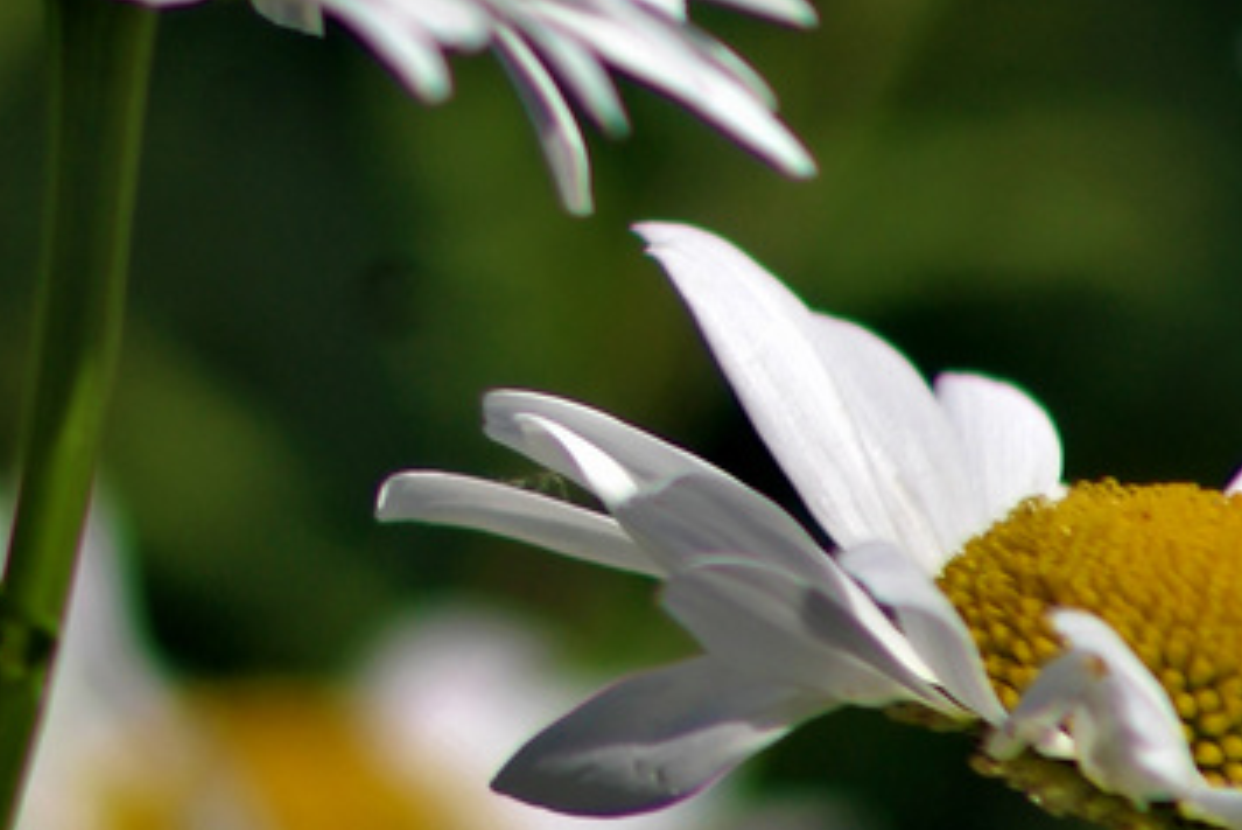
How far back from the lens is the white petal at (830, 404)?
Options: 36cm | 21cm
21cm
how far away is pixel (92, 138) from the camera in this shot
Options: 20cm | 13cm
20cm
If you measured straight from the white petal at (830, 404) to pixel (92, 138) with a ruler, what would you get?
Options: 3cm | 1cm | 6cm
3cm
